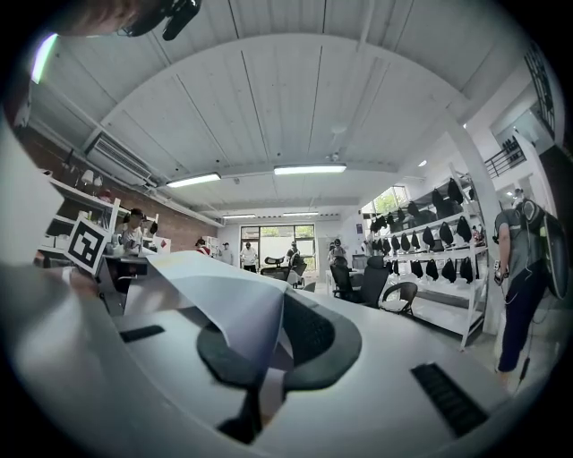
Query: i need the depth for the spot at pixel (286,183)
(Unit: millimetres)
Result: 3217 mm
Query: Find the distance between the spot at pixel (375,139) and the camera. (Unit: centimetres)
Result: 171.4 cm
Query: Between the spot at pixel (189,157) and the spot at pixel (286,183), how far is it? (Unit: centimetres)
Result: 217.2 cm
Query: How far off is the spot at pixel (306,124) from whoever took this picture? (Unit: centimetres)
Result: 159.9 cm
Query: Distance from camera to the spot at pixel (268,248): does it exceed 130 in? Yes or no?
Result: yes
